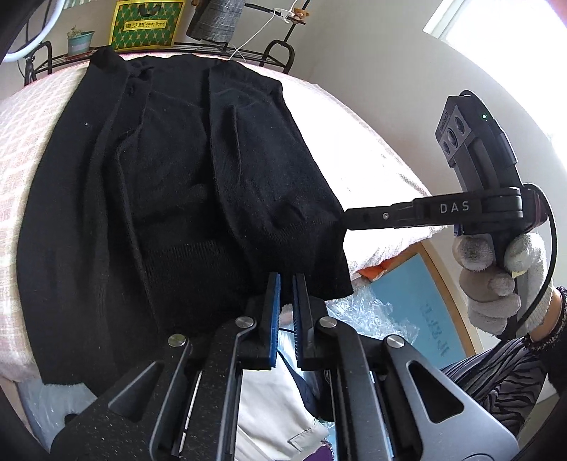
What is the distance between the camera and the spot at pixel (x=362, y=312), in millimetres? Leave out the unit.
539

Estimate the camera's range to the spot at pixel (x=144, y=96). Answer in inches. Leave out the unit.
8.9

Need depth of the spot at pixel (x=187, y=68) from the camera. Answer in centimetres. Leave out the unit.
33.3

